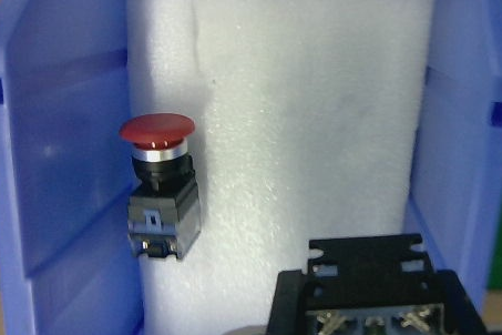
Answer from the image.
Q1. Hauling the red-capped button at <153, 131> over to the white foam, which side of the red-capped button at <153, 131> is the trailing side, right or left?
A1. Left

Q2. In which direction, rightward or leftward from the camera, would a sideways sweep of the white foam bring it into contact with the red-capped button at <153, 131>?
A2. Leftward

